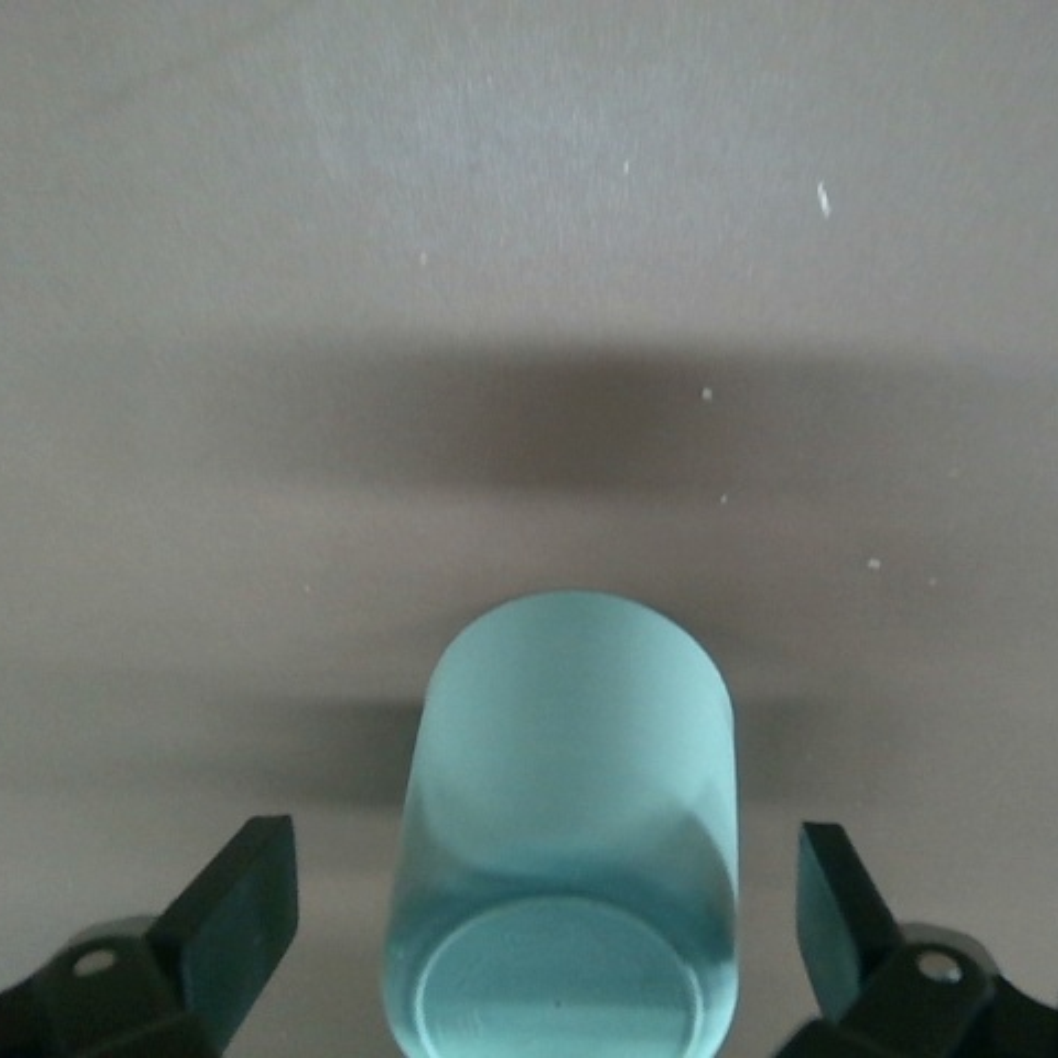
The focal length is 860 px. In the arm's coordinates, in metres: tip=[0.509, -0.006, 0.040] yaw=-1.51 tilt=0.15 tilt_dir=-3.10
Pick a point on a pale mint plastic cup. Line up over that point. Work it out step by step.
Pale mint plastic cup: at (565, 902)
Going straight down, the gripper lands at: (555, 842)
Error right in the picture ≈ 0.004 m
Error up in the picture ≈ 0.019 m, ignoring height (the point only appears below the landing spot because of the viewpoint)
Picture right, in the arm's axes = (cos(yaw), sin(yaw)) = (cos(-1.51), sin(-1.51)) = (0.061, -0.998)
Picture up, in the arm's axes = (-sin(yaw), cos(yaw)) = (0.998, 0.061)
Move = error right · picture right + error up · picture up = 0.004 · (0.061, -0.998) + 0.019 · (0.998, 0.061) = (0.019, -0.003) m
Goal = tip + move = (0.509, -0.006) + (0.019, -0.003) = (0.528, -0.009) m
Distance to move = √(0.019² + (-0.003)²) = 0.019 m
Lined up to begin with (within 0.02 m)? 0.019 < 0.02, so yes
